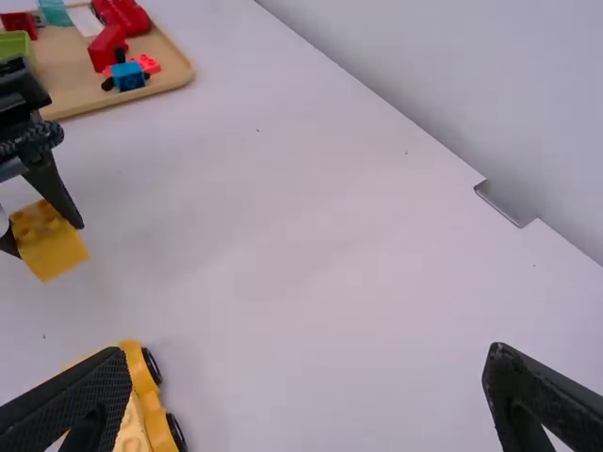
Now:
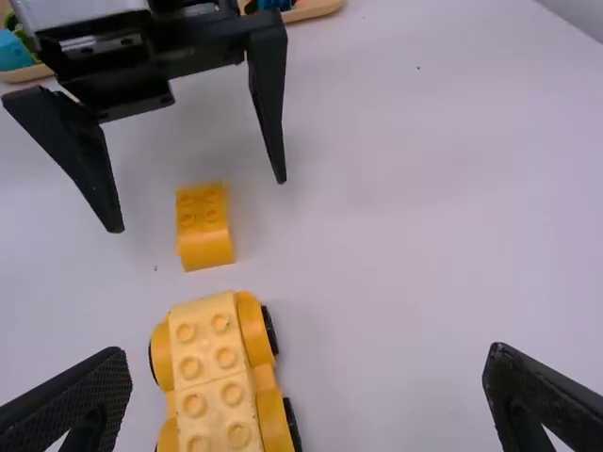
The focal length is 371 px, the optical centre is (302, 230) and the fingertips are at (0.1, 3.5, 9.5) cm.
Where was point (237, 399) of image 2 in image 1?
[128, 422]
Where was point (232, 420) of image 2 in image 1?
[125, 436]
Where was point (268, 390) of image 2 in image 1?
[154, 411]
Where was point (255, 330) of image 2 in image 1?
[138, 368]
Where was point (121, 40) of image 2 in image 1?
out of view
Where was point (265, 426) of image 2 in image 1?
[153, 436]
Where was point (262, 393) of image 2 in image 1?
[149, 413]
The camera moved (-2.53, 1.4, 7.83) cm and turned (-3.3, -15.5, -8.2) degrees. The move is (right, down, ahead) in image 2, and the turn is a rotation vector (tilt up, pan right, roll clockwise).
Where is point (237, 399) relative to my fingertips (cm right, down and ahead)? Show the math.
Match in image 1: (128, 422)
Lens distortion: small
Without the rotation = (128, 422) rotated by (3.3, 15.5, 8.2) degrees = (221, 363)
Parallax in y = 363 - 399 = -36 px
Pixels from centre = 363 - 230 = 133 px
Depth = (focal length * move down - pixels from centre * move ahead) / parallax = (371 * 1.4 - 133 * 7.83) / (-36) = (519.4 - 1041.39) / (-36) = -521.99 / (-36) = 14.5 cm
Right of the camera = (x - centre x) * depth / focal length = (237 - 302) * 14.5 / 371 = -2.5 cm
Down from the camera = (y - centre y) * depth / focal length = (399 - 230) * 14.5 / 371 = 6.6 cm
From the fingertips = (right, down, depth) - fingertips = (-2.5, 6.6, 14.5) - (0.1, 3.5, 9.5) = (-2.6, 3.1, 5.0) cm
Between the fingers? no
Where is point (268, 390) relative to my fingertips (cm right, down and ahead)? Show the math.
Match in image 1: (154, 411)
Lens distortion: small
Without the rotation = (154, 411) rotated by (3.3, 15.5, 8.2) degrees = (243, 360)
Parallax in y = 360 - 390 = -30 px
Pixels from centre = 360 - 230 = 130 px
Depth = (focal length * move down - pixels from centre * move ahead) / parallax = (371 * 1.4 - 130 * 7.83) / (-30) = (519.4 - 1017.9) / (-30) = -498.5 / (-30) = 16.6 cm
Right of the camera = (x - centre x) * depth / focal length = (268 - 302) * 16.6 / 371 = -1.5 cm
Down from the camera = (y - centre y) * depth / focal length = (390 - 230) * 16.6 / 371 = 7.2 cm
From the fingertips = (right, down, depth) - fingertips = (-1.5, 7.2, 16.6) - (0.1, 3.5, 9.5) = (-1.6, 3.7, 7.1) cm
Between the fingers? no
